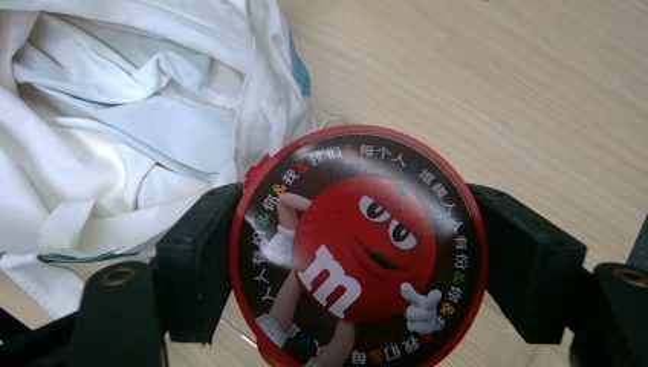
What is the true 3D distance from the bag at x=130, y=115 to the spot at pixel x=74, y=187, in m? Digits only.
0.074
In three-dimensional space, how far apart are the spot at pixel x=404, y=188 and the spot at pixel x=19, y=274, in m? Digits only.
0.230
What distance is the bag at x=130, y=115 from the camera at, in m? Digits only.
0.284
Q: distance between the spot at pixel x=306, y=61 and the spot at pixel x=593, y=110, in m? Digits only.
0.294
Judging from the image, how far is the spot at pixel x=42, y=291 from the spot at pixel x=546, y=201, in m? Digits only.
0.399
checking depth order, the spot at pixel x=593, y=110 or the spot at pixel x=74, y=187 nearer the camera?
spot at pixel x=74, y=187
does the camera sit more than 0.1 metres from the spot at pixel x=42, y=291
Yes
